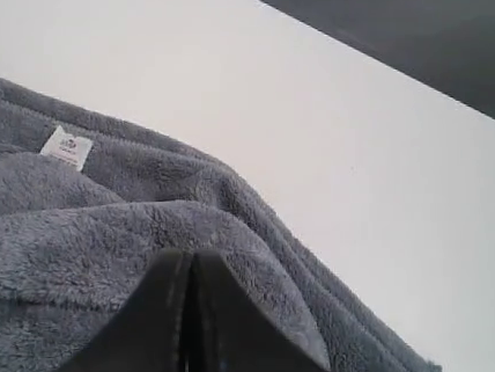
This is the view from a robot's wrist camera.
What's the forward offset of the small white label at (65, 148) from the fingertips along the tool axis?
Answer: around 25.5 centimetres
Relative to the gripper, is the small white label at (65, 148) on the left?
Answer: yes
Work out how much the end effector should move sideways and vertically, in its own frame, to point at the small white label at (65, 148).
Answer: 7.5 centimetres left; 5.1 centimetres down
